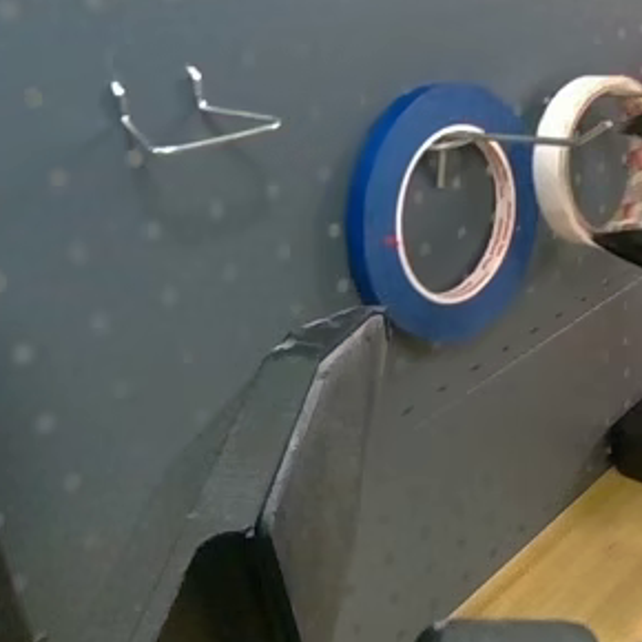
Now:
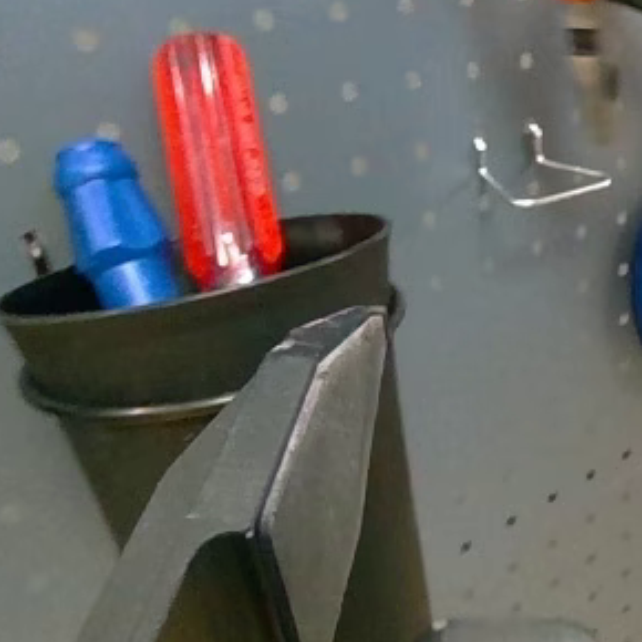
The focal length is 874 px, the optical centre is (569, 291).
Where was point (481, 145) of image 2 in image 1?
[118, 89]
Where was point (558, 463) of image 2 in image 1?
hidden
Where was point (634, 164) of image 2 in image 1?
[332, 113]
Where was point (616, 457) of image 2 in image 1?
hidden
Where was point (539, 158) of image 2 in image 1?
[201, 104]
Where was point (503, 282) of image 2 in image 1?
[177, 249]
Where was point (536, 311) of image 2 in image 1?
[227, 281]
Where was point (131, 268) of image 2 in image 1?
out of view
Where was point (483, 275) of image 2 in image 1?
[148, 243]
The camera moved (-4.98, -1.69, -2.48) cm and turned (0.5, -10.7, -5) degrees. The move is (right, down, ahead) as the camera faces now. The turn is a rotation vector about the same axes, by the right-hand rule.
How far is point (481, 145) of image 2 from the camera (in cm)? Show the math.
Same point in image 1: (118, 89)
Lens distortion: small
With the camera's turn undone = (118, 89) rotated by (-0.5, 10.7, 5) degrees = (326, 82)
Parallax in x = 326 - 481 = -155 px
Pixels from centre = 326 - 569 = -243 px
Depth = (focal length * move right - pixels from centre * move ahead) / parallax = (874 * (-4.98) - (-243) * (-2.48)) / (-155) = (-4352.52 - 602.64) / (-155) = -4955.16 / (-155) = 32.0 cm
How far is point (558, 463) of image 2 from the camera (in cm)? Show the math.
Same point in image 1: hidden, so can't triangulate
Estimated depth ~ 39.2 cm
